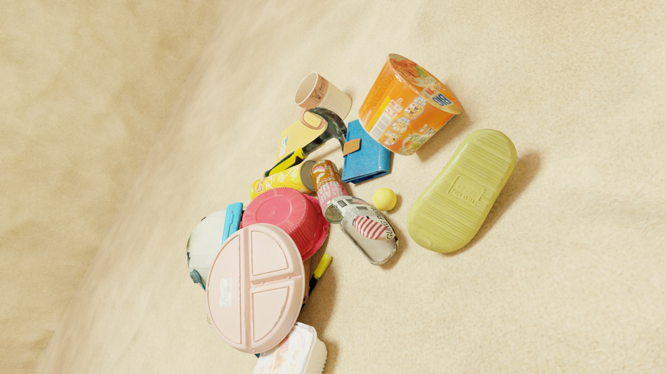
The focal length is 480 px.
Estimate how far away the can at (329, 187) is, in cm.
94.0
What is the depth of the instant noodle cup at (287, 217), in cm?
94.1
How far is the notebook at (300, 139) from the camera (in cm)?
120.6
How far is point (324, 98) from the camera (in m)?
1.042
